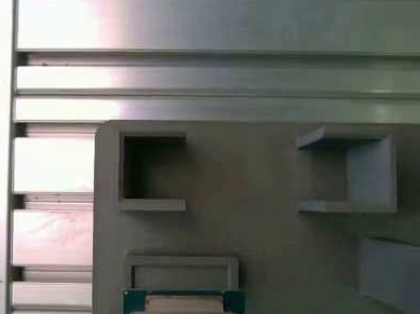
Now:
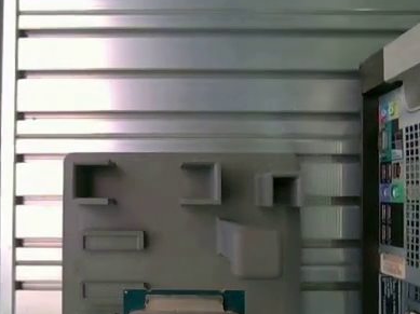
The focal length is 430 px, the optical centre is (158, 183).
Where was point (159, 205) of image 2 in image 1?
[261, 213]
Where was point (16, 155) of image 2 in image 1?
[14, 125]
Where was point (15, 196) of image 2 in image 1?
[12, 196]
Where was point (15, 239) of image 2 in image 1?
[12, 268]
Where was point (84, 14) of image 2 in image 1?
out of view
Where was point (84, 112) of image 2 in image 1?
[131, 54]
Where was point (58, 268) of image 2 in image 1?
out of view
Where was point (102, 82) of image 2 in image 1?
[161, 3]
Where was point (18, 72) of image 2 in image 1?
out of view
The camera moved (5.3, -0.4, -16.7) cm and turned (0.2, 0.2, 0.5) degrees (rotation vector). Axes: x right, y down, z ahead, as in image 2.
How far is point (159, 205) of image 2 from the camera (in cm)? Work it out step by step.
In image 1: (261, 213)
Lens distortion: small
Corrected for the turn = (261, 213) rotated by (-0.2, -0.2, -0.5) degrees = (260, 214)
Parallax in x = 260 - 159 = 101 px
Pixels from centre = 260 - 158 = 102 px
Depth = (focal length · move right - pixels from centre · move ahead) / parallax = (430 · 5.3 - 102 · (-16.7)) / 101 = (2279 - (-1703.4)) / 101 = 3982.4 / 101 = 39.4 cm
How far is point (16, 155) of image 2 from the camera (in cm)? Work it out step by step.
In image 1: (14, 125)
Lens distortion: small
Corrected for the turn = (14, 125) rotated by (-0.2, -0.2, -0.5) degrees = (12, 128)
Parallax in y = 128 - 155 = -27 px
Pixels from centre = 128 - 183 = -55 px
Depth = (focal length · move down - pixels from centre · move ahead) / parallax = (430 · (-0.4) - (-55) · (-16.7)) / (-27) = (-172 - 918.5) / (-27) = -1090.5 / (-27) = 40.4 cm
